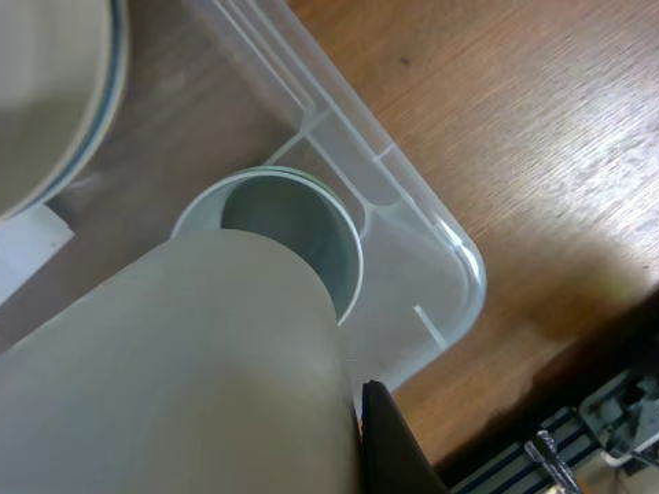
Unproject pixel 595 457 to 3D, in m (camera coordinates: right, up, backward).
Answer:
(0.216, -0.171, -0.345)

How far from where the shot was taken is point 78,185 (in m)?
0.273

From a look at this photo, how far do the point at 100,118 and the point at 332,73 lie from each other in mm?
130

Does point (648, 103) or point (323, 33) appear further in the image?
point (648, 103)

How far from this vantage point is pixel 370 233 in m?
0.295

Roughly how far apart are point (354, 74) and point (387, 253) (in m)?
0.115

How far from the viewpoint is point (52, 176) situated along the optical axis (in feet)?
0.656

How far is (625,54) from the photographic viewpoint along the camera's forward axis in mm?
276

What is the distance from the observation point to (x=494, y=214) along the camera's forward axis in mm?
298

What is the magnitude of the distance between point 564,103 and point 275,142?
189 millimetres

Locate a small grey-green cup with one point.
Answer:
[290, 227]

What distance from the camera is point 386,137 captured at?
279mm

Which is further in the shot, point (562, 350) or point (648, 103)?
point (562, 350)

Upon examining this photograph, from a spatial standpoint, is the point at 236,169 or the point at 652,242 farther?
the point at 652,242

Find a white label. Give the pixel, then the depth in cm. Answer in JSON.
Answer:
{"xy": [0, 254], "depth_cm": 28.0}

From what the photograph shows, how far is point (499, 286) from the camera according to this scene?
314 millimetres

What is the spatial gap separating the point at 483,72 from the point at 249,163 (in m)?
0.157

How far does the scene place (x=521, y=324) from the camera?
0.323 metres

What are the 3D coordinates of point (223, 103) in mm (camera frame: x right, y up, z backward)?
(-62, 84, -266)
